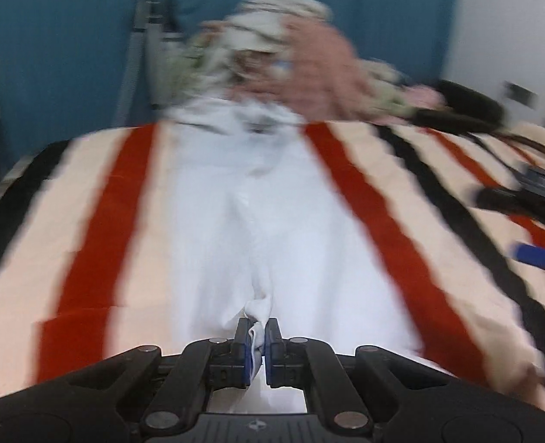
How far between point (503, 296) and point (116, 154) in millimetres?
638

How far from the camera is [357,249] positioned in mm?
366

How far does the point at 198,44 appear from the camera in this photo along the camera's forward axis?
1.29 m

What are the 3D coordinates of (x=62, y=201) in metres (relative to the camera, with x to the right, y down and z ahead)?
(-0.306, -0.035, 0.397)

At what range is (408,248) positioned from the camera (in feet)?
1.25

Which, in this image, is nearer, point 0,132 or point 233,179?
point 233,179

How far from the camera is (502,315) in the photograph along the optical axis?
302 mm

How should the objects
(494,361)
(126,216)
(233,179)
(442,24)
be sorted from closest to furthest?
(494,361) → (126,216) → (233,179) → (442,24)

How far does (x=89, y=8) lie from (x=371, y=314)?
5.824 ft

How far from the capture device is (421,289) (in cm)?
32.7

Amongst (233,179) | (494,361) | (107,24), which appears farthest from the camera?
(107,24)

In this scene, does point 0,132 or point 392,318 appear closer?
point 392,318

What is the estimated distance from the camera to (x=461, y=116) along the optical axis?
1190 mm

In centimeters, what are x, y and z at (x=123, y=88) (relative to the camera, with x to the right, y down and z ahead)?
(-77.1, -71.7, 145.9)

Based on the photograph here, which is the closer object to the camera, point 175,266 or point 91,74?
point 175,266

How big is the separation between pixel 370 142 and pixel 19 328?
0.68 meters

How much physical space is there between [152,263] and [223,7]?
1541mm

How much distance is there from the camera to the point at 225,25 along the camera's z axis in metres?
1.19

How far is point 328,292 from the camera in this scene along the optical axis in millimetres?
309

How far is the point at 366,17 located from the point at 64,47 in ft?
5.39

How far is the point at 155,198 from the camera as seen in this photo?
42.1 cm

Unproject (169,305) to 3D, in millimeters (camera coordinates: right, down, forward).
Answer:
(-97, 78, 283)

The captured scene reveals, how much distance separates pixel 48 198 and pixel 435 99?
165.4 cm
